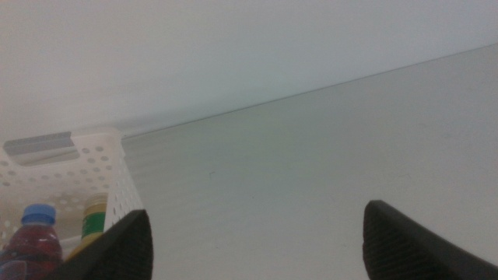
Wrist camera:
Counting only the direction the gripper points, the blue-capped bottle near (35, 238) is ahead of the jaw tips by one hundred ninety-nine millimetres.
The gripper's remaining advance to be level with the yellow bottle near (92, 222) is two hundred sixty-seven millimetres.
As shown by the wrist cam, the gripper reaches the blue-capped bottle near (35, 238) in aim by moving down.
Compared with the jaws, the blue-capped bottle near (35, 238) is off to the left.
